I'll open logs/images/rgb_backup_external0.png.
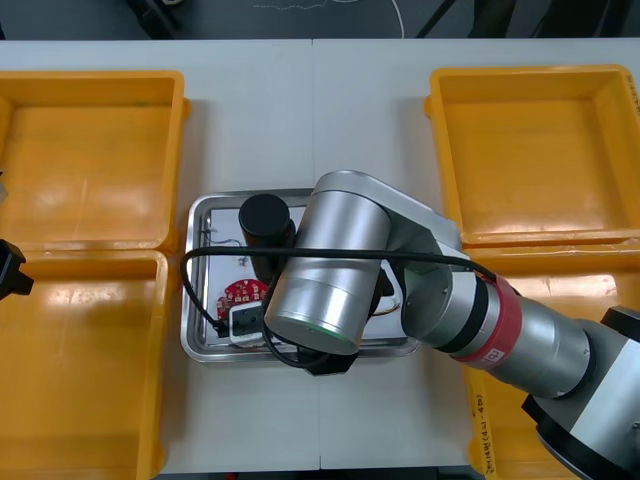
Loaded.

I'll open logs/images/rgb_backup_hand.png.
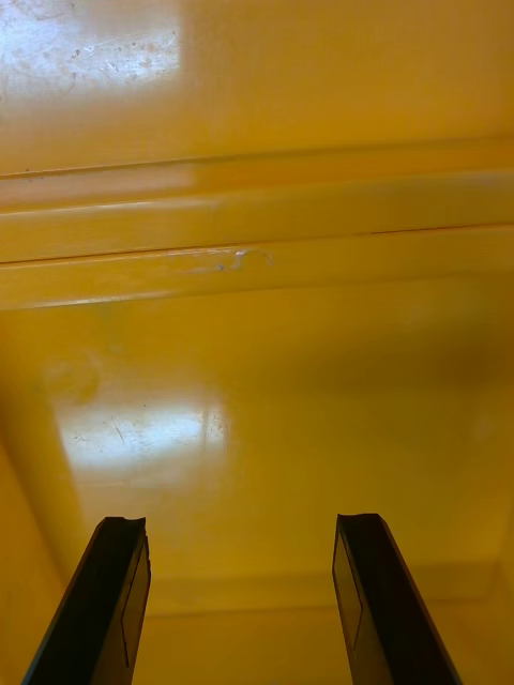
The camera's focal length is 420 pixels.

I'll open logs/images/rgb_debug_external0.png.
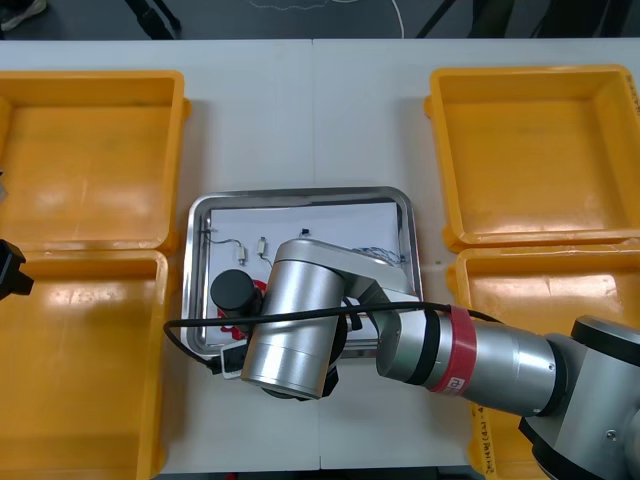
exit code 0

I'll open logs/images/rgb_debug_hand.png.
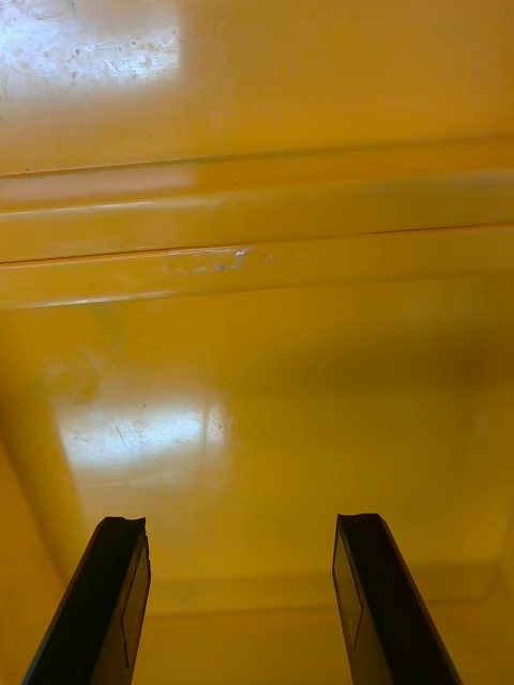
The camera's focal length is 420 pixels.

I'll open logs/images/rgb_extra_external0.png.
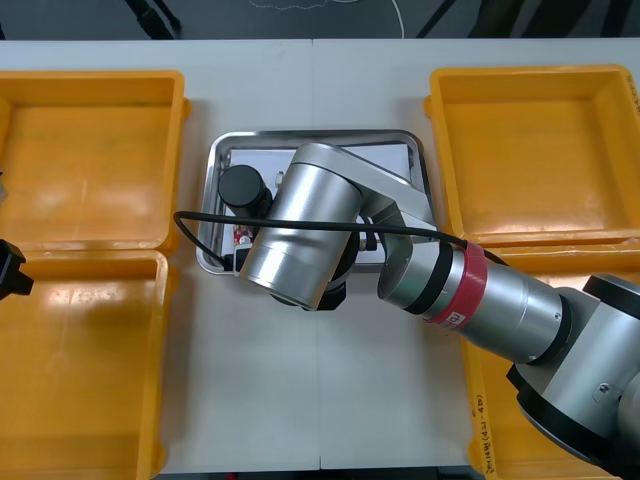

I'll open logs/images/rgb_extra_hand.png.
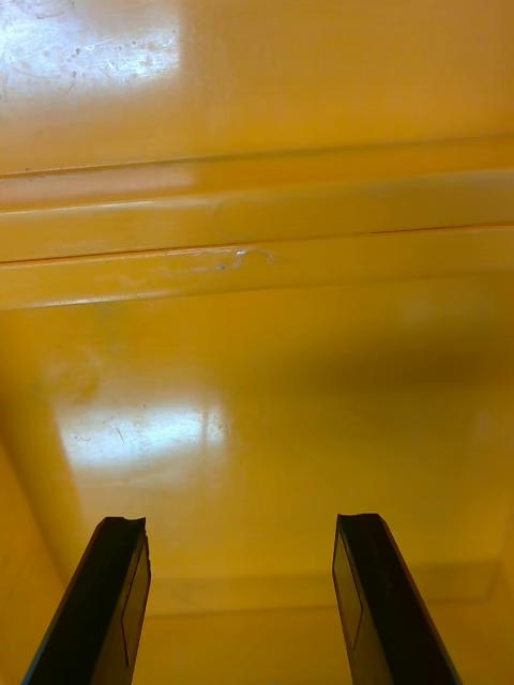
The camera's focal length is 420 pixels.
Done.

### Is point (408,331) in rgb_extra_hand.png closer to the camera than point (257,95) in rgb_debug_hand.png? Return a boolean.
false

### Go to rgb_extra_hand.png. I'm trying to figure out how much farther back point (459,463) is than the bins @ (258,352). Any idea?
approx. 0.032 m

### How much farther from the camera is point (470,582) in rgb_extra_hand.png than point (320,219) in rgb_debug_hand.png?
0.171 m

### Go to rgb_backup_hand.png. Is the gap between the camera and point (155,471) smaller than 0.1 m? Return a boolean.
false

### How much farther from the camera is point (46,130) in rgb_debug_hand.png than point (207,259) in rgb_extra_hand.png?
0.044 m

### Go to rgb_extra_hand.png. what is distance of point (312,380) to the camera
approx. 0.217 m

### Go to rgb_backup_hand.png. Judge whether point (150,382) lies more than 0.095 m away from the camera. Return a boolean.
true

